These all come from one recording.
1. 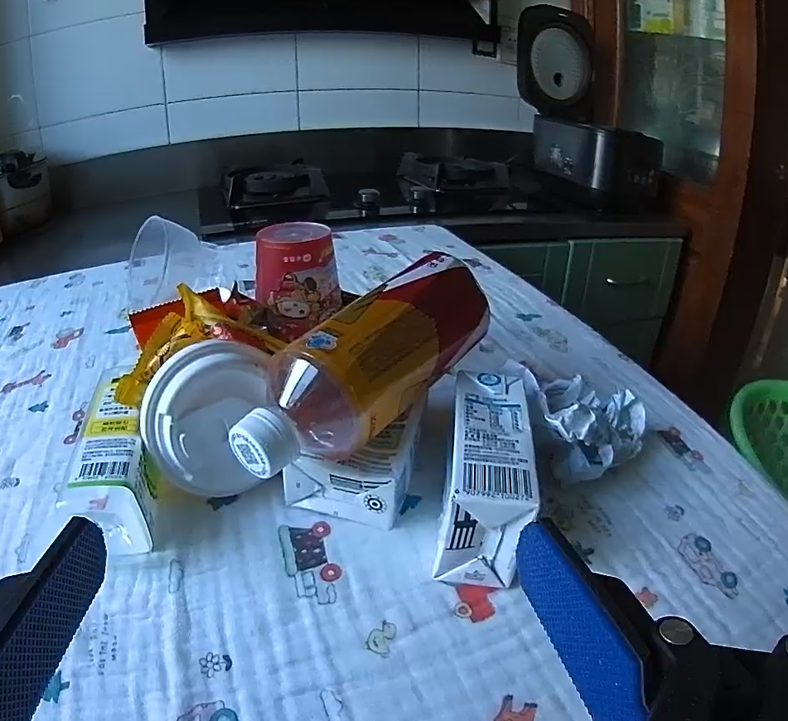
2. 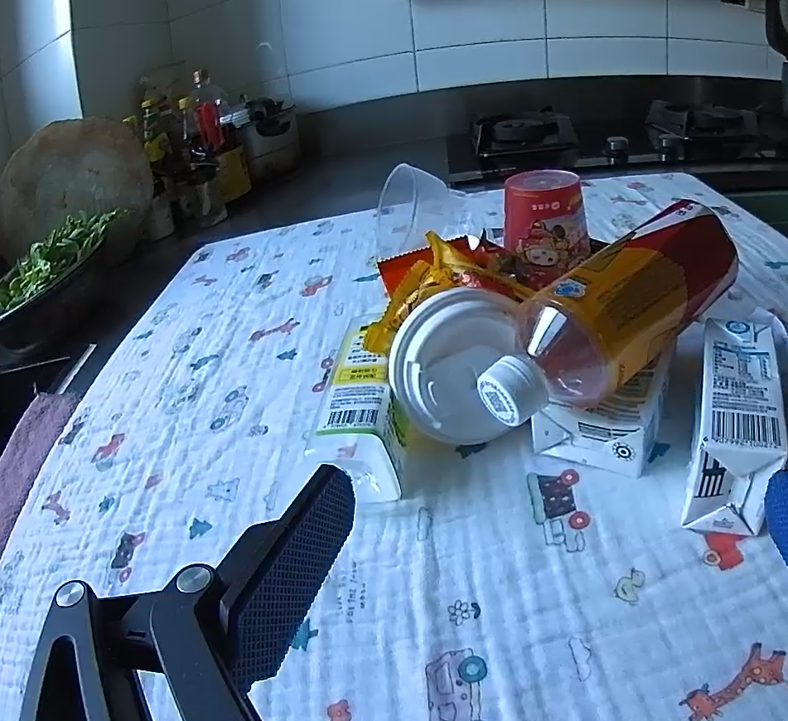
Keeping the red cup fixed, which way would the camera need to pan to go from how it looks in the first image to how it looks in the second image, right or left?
left
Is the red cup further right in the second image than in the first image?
yes
